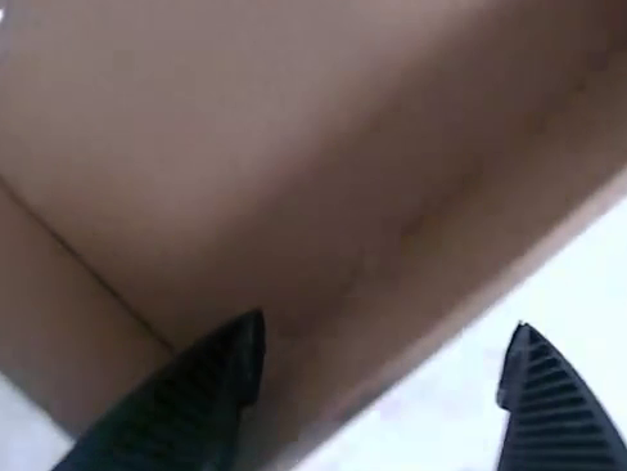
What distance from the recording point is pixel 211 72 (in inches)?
5.71

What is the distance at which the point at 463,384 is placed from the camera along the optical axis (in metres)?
0.159

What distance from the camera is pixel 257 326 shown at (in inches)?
5.16

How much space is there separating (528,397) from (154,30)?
0.381 ft

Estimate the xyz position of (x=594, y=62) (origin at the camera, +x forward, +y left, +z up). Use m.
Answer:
(0.155, -0.075, 0.046)

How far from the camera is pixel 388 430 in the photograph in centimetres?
16.0

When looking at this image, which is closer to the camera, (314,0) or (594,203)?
(594,203)

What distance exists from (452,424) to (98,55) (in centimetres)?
13.3

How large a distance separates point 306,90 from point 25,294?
3.15 inches

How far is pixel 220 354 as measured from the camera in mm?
114

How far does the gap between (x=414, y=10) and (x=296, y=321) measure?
85 millimetres

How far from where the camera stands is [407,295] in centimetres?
12.8

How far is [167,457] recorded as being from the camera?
8.7cm

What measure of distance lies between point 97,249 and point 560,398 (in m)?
0.110

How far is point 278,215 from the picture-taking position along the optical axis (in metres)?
0.153

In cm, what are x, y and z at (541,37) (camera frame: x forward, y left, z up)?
(15.3, -6.0, 5.2)

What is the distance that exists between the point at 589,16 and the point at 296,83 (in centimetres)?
7.9

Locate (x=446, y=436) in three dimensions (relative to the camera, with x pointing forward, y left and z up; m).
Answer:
(0.161, -0.038, -0.057)

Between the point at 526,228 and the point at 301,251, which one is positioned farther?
the point at 301,251

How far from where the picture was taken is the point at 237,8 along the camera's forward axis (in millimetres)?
143

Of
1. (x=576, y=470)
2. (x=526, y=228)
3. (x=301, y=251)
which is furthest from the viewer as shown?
(x=301, y=251)

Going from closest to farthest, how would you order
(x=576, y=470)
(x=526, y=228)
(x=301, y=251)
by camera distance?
(x=576, y=470) → (x=526, y=228) → (x=301, y=251)
